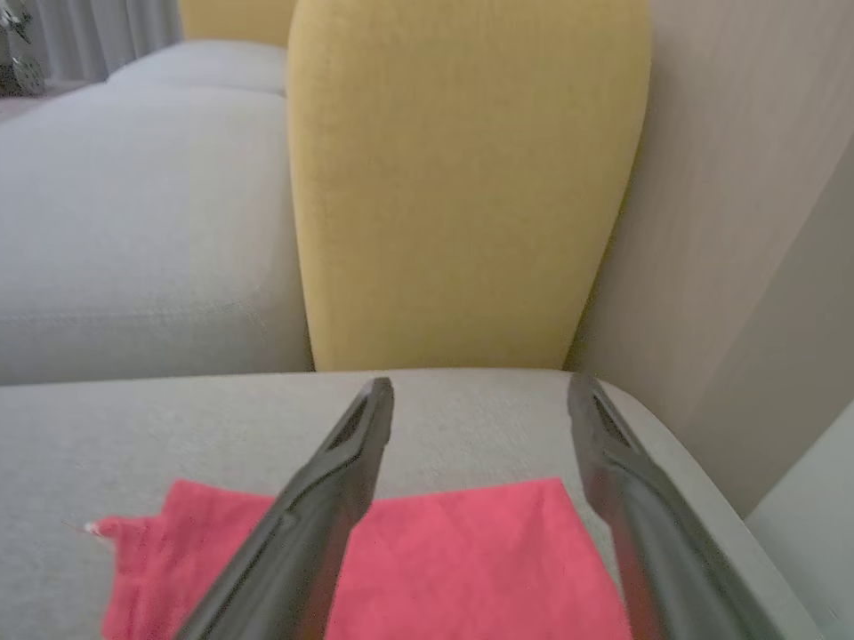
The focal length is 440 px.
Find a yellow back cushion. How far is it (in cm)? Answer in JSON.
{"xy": [465, 178], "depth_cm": 35.5}
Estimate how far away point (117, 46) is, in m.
2.576
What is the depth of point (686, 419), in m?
0.404
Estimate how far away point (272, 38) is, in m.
2.091
